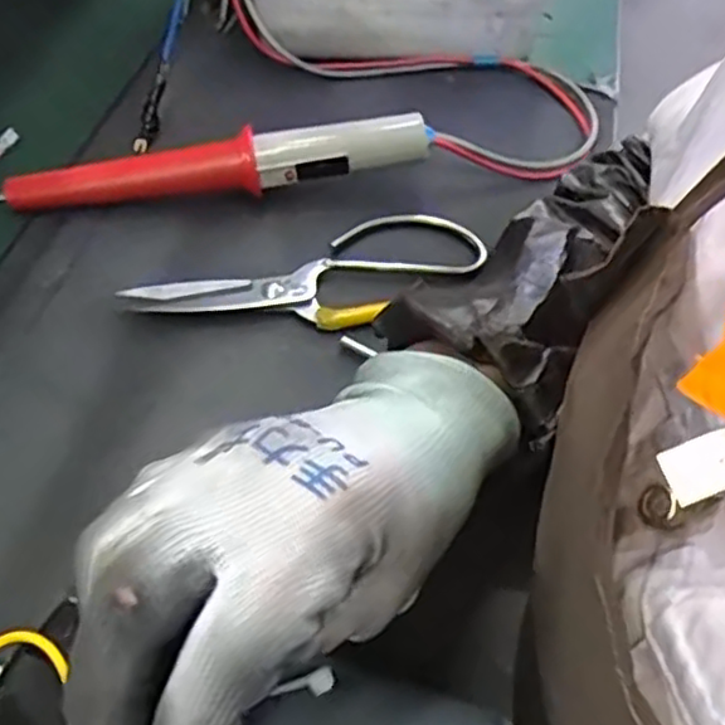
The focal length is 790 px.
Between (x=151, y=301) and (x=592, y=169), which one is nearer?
(x=592, y=169)

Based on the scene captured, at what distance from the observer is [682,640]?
0.155 meters

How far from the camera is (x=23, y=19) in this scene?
64.1 centimetres

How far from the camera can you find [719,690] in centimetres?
14.2

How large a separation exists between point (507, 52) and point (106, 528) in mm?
479

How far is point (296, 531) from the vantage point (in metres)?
0.201

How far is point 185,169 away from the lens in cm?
47.1

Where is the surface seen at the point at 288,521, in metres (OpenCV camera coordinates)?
(-0.019, 0.040, 0.202)

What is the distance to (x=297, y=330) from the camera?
1.386ft

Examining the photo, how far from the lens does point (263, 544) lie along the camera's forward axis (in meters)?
0.200

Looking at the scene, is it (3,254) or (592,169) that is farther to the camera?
(3,254)

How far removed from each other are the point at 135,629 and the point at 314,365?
23.3 cm

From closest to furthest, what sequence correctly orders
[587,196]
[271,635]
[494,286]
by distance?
[271,635], [494,286], [587,196]

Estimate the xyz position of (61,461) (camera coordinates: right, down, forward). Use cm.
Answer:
(-14.3, 4.7, 37.7)

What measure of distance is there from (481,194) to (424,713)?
0.341 m

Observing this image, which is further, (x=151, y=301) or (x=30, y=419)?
(x=151, y=301)

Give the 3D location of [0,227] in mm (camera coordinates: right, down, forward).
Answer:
(-214, -80, 464)

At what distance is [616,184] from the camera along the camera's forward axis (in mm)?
366

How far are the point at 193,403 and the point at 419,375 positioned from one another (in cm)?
15.9

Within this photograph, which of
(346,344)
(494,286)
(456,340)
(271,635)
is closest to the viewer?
(271,635)

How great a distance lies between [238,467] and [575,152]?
38.7 cm

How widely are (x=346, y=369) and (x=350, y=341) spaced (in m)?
0.015

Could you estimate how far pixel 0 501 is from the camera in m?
0.363
